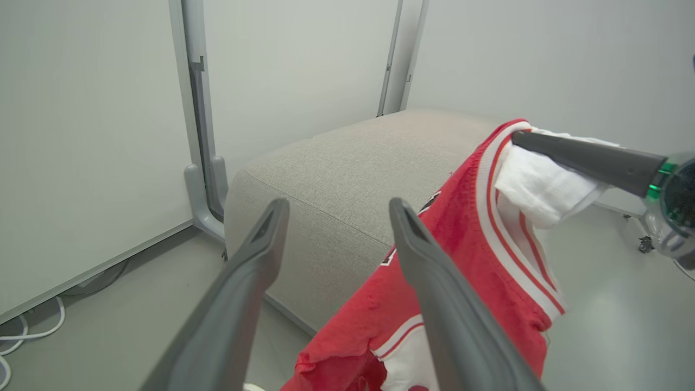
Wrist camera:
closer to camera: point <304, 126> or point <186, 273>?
Looks like point <186, 273>.
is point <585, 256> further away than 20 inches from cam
yes
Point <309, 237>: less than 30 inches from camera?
yes
